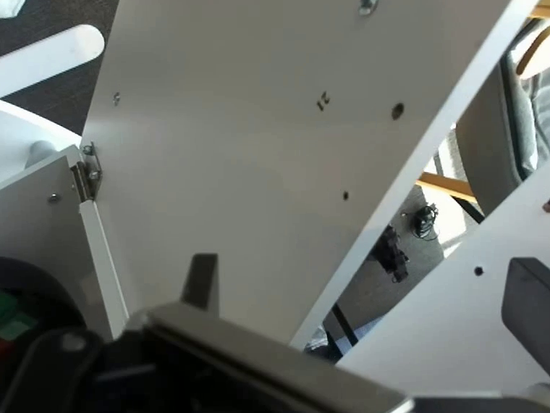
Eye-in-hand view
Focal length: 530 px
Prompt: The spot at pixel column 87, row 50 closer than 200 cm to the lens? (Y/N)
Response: Y

